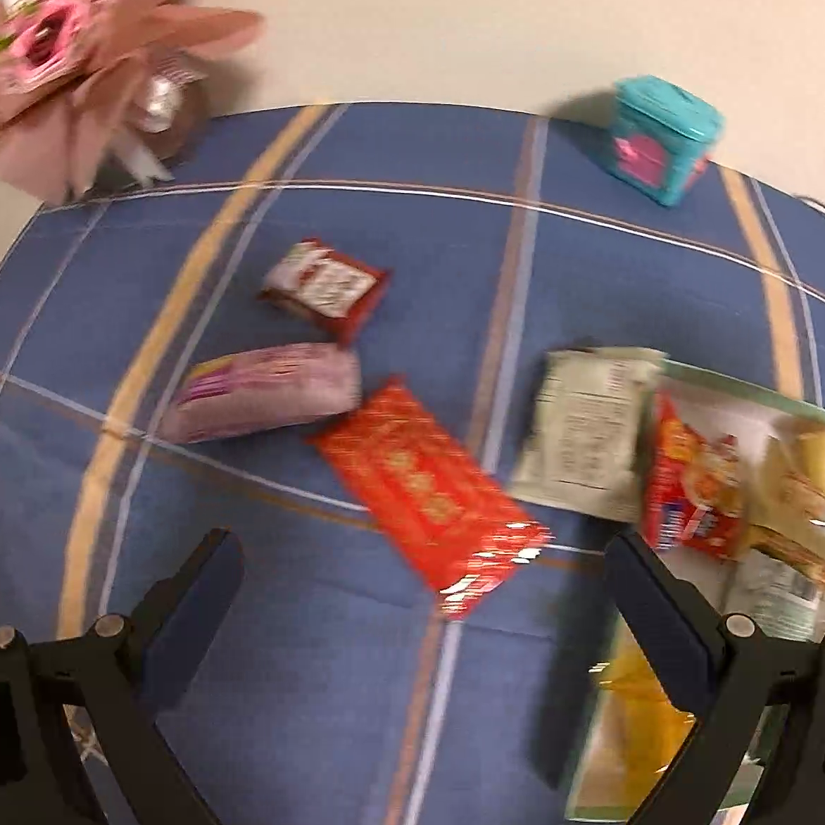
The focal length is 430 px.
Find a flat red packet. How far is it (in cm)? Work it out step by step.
Pixel: (431, 491)
Opposite edges: (362, 403), (503, 582)
Size in the image = √((503 − 362)² + (582 − 403)²) = 228 px
Actual size ≈ 11.4 cm
Depth = focal length × actual size / size in the image = 430 × 11.4 / 228 = 21.5 cm
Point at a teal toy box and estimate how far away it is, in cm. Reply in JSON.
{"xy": [662, 138], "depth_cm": 23.6}
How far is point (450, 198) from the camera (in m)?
0.291
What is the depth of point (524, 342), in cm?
24.2
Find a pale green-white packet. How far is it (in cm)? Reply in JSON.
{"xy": [585, 433], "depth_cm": 19.1}
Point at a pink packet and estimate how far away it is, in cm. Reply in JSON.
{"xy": [260, 392], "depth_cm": 19.5}
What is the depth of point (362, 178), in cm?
30.9
